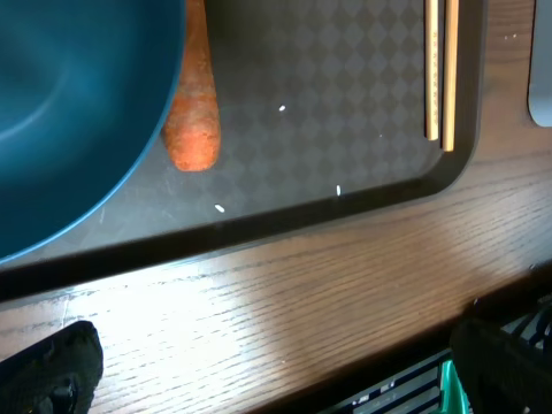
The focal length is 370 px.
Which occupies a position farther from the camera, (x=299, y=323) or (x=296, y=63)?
(x=299, y=323)

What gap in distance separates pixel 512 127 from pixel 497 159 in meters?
0.029

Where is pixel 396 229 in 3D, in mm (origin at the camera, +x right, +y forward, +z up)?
(92, 287, -17)

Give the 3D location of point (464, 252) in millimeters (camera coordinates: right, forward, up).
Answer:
(164, 326, -40)

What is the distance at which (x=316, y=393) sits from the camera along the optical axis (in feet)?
0.958

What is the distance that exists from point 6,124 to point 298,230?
161 mm

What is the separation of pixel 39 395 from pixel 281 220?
6.81 inches

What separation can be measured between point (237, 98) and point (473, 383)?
0.570ft

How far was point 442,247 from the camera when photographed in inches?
12.32

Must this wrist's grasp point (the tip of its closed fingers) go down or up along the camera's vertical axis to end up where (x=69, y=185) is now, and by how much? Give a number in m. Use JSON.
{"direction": "up", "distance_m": 0.043}

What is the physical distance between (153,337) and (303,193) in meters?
0.128

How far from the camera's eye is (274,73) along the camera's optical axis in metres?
0.214

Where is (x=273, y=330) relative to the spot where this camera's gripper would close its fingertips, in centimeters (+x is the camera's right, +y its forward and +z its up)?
(-0.1, 16.6, -5.3)

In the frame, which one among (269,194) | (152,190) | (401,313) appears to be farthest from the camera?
(401,313)

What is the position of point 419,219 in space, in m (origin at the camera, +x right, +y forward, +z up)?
(0.113, 0.294, -0.010)

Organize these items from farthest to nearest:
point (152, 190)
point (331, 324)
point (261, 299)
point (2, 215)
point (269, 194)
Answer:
point (331, 324)
point (261, 299)
point (269, 194)
point (152, 190)
point (2, 215)

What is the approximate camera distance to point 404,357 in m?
0.319

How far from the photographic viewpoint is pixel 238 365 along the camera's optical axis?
256mm

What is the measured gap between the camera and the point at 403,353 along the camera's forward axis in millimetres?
323

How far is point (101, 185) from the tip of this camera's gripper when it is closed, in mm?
98

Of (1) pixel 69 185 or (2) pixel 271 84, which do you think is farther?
(2) pixel 271 84

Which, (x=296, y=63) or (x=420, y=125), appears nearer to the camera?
(x=296, y=63)

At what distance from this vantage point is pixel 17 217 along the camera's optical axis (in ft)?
0.502

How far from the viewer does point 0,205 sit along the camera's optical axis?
0.160 m

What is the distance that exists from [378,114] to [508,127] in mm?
141

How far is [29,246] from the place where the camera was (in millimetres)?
139

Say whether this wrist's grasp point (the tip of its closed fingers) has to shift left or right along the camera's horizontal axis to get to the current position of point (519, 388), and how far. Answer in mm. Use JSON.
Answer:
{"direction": "right", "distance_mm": 47}
